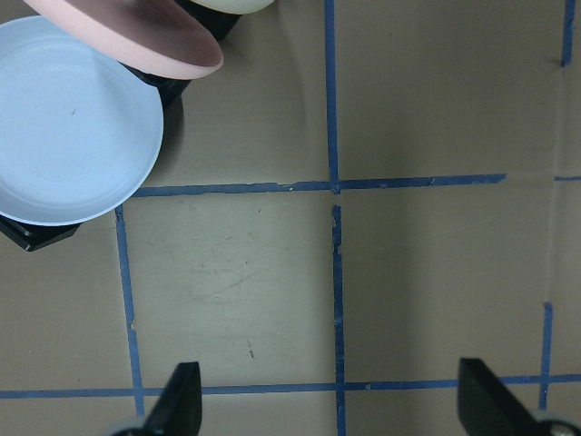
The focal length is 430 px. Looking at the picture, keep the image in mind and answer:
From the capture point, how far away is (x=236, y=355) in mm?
513

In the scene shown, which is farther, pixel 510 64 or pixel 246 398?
pixel 246 398

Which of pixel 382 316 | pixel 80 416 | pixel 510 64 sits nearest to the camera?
pixel 510 64

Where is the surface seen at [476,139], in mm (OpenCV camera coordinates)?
(192, -83, 457)

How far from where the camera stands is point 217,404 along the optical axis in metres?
0.526

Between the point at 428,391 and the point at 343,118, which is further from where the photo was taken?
the point at 428,391

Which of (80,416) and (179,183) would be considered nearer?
(179,183)

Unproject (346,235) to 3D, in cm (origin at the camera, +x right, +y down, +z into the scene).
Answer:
(5.5, 2.1, 48.2)

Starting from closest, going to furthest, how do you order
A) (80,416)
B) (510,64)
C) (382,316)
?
(510,64)
(382,316)
(80,416)

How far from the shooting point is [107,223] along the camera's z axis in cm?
48.3

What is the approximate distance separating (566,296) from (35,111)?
62.0 cm

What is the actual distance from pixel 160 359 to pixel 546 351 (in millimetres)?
467

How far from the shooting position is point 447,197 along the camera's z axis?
0.471 m

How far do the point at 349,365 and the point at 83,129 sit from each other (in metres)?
0.403

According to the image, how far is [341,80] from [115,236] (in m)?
0.307

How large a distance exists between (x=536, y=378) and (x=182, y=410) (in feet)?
1.746

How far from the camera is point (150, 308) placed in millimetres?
503

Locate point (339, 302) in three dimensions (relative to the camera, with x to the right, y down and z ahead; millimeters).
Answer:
(49, 101, 499)

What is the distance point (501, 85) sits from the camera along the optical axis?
445 millimetres

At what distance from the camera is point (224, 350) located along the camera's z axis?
1.681 feet

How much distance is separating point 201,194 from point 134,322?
176mm

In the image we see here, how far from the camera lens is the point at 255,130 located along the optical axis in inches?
18.06

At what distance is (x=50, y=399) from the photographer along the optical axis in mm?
529
